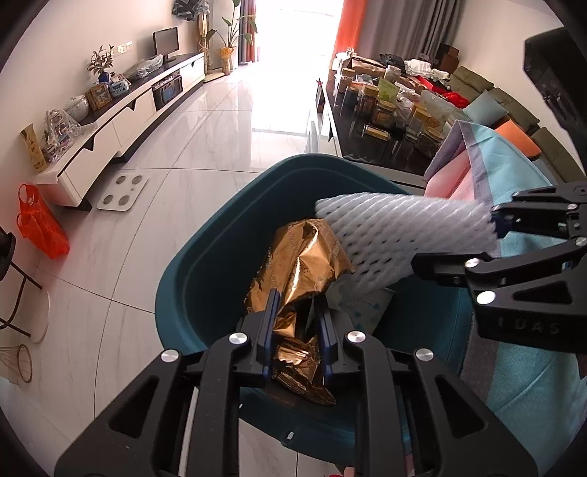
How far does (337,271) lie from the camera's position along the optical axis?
0.107 m

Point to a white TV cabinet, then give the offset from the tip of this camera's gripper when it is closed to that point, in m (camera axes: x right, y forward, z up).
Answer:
[121, 121], offset (-1.106, 0.825, 0.770)

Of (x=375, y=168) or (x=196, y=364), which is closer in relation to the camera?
(x=196, y=364)

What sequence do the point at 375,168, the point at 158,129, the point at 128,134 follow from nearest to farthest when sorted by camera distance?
the point at 375,168
the point at 128,134
the point at 158,129

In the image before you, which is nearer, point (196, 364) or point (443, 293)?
point (196, 364)

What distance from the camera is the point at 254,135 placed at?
139.4 cm

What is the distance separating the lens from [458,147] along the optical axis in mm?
304

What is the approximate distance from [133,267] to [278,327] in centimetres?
96.0

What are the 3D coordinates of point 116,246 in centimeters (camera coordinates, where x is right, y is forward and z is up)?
(-82.9, 79.8, -3.9)

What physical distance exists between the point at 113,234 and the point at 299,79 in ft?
8.341

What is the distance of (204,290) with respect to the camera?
5.00 inches

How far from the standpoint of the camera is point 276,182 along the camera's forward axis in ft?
0.554

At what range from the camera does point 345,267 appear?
11.4 cm

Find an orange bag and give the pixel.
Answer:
(40, 227)

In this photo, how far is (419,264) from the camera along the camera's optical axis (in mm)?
109

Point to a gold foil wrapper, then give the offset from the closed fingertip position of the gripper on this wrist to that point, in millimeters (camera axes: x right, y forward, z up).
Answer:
(300, 264), offset (2, -24, 22)

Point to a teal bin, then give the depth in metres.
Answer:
(205, 264), 0.128 metres

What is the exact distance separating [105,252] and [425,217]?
1.166m

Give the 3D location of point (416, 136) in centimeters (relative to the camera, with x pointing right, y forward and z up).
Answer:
(48.6, 74.8, 40.8)

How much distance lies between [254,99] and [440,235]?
7.074 ft

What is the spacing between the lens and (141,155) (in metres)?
1.179

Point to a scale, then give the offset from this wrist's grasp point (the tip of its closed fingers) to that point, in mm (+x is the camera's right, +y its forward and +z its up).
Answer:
(123, 187), offset (-999, 867, 327)
